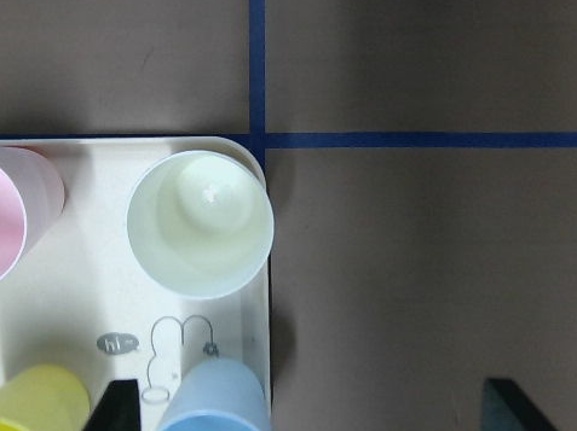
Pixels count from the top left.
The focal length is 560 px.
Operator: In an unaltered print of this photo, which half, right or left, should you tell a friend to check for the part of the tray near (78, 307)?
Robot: left
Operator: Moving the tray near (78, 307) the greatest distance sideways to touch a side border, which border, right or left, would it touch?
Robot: right
